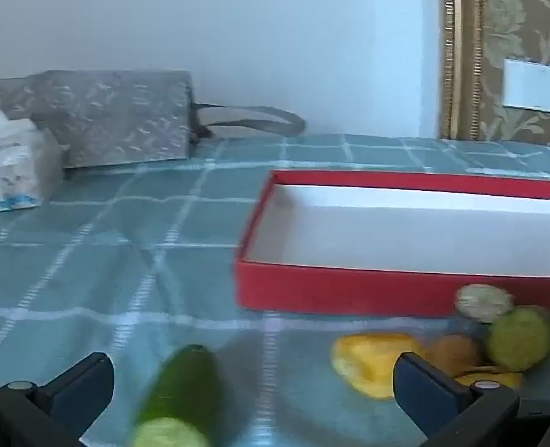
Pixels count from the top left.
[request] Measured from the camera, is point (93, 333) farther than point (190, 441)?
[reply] Yes.
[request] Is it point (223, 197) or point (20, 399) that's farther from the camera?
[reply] Point (223, 197).
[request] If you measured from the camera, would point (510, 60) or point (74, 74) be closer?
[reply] Point (74, 74).
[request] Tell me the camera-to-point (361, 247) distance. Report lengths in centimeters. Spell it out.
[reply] Thirty-six centimetres.
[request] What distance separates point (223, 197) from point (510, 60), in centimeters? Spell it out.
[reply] Sixty-two centimetres.
